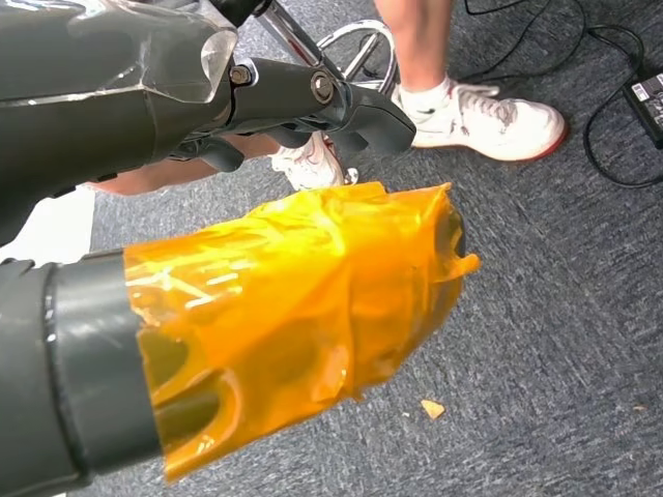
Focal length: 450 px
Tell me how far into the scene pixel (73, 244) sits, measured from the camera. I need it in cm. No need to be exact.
153 cm
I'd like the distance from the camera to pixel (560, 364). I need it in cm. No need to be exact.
61 cm
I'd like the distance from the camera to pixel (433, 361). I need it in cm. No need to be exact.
70 cm
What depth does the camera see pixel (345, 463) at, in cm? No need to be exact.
71 cm
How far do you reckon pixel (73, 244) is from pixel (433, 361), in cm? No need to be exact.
138 cm
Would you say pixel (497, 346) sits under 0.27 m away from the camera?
No
